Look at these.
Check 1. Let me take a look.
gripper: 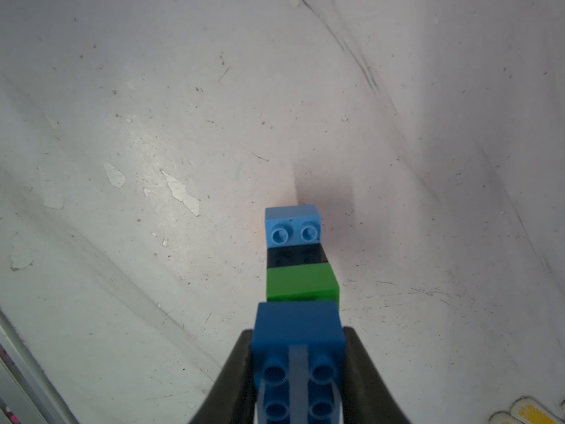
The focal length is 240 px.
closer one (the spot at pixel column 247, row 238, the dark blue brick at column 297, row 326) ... the dark blue brick at column 297, row 326
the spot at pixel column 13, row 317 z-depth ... 0.210 m
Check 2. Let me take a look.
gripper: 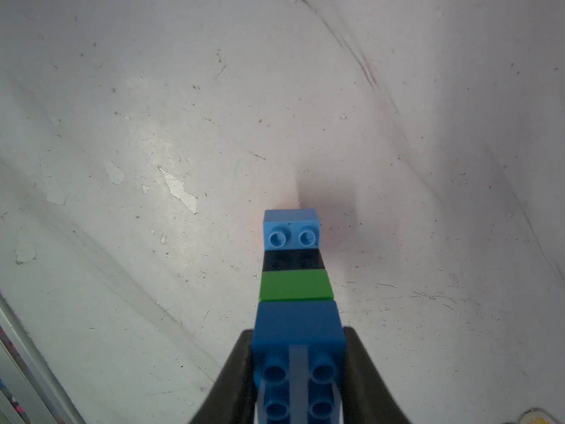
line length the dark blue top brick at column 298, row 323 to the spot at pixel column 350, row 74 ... 0.151 m
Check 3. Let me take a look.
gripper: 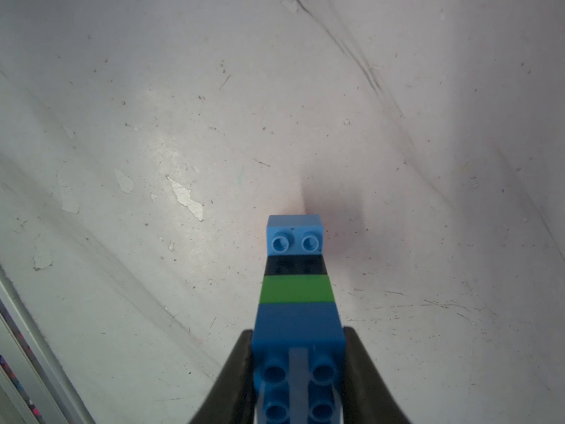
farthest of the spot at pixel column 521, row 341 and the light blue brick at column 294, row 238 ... the spot at pixel column 521, row 341
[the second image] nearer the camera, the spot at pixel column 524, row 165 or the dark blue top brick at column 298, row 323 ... the dark blue top brick at column 298, row 323
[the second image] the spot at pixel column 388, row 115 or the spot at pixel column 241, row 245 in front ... the spot at pixel column 388, row 115
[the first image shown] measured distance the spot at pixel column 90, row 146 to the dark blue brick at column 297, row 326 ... 0.182 m
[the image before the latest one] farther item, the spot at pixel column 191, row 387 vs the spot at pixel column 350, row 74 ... the spot at pixel column 191, row 387
